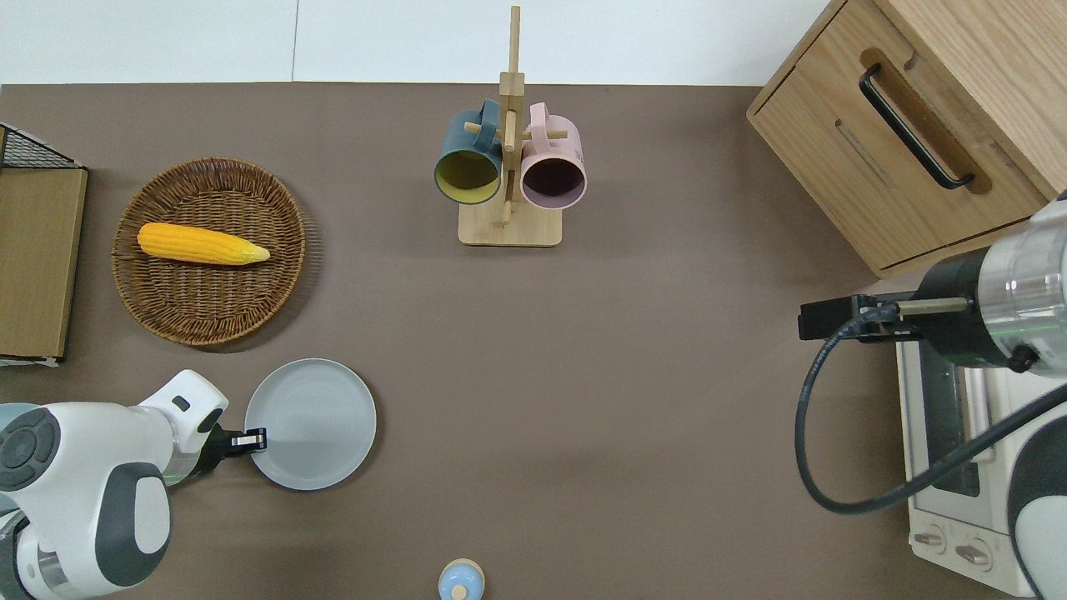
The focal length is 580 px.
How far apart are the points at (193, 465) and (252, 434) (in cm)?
9.3
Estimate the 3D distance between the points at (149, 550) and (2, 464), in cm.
13.8
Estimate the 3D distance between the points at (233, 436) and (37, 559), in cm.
24.3
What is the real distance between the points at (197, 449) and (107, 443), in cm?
11.9
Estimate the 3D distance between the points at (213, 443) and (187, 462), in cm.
4.8
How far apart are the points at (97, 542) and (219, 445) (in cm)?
20.1
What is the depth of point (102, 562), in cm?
49.6
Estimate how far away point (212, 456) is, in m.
0.685
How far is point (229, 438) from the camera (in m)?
0.714
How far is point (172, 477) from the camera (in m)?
0.626
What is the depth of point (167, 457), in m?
0.603
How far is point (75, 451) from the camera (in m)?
0.499
